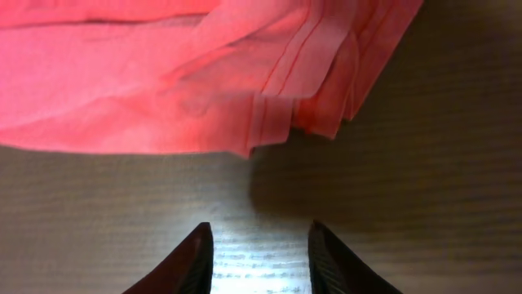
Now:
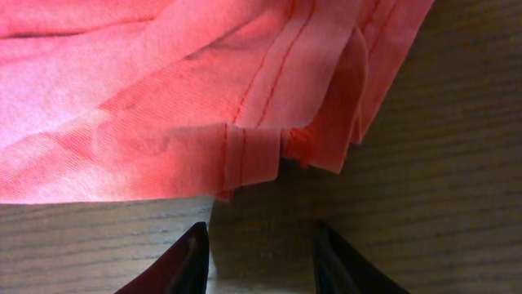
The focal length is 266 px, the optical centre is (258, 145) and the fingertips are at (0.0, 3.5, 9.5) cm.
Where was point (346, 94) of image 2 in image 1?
[341, 79]
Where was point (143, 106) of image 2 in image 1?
[195, 78]
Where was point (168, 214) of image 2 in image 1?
[200, 167]
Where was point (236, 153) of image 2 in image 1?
[259, 117]
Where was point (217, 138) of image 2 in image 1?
[245, 106]
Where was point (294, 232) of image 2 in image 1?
[299, 183]
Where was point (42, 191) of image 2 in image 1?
[107, 141]
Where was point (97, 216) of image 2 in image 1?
[143, 166]
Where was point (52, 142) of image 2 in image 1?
[117, 104]
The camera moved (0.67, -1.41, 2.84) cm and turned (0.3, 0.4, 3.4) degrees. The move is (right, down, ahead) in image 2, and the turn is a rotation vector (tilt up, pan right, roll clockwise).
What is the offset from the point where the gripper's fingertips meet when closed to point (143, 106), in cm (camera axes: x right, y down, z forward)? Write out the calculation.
Same point in image 1: (195, 78)
Lens distortion: small
With the camera's turn undone = (195, 78) rotated by (-0.3, -0.4, -3.4) degrees = (189, 83)
Shift in x = 189 - 143 = 46 px
Pixels from centre = 189 - 258 = -69 px
Depth = (focal length * move right - pixels from centre * move ahead) / shift = (266 * 0.67 - (-69) * 2.84) / 46 = (178.22 - (-195.96)) / 46 = 374.18 / 46 = 8.1 cm
Right of the camera = (x - centre x) * depth / focal length = (143 - 258) * 8.1 / 266 = -3.5 cm
Down from the camera = (y - centre y) * depth / focal length = (106 - 145) * 8.1 / 266 = -1.2 cm
From the fingertips = (right, down, depth) - fingertips = (-3.5, -1.2, 8.1) - (0.0, 3.5, 9.5) = (-3.5, -4.7, -1.4) cm
Between the fingers? no
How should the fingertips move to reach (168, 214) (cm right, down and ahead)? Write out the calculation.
Same point in image 1: (200, 167)
Lens distortion: small
With the camera's turn undone = (200, 167) rotated by (-0.3, -0.4, -3.4) degrees = (199, 172)
Shift in y = 172 - 214 = -42 px
Pixels from centre = 172 - 145 = 27 px
Depth = (focal length * move down - pixels from centre * move ahead) / shift = (266 * (-1.41) - 27 * 2.84) / (-42) = (-375.06 - 76.68) / (-42) = -451.74 / (-42) = 10.8 cm
Right of the camera = (x - centre x) * depth / focal length = (168 - 258) * 10.8 / 266 = -3.7 cm
Down from the camera = (y - centre y) * depth / focal length = (214 - 145) * 10.8 / 266 = 2.8 cm
From the fingertips = (right, down, depth) - fingertips = (-3.7, 2.8, 10.8) - (0.0, 3.5, 9.5) = (-3.7, -0.7, 1.3) cm
Between the fingers? maybe
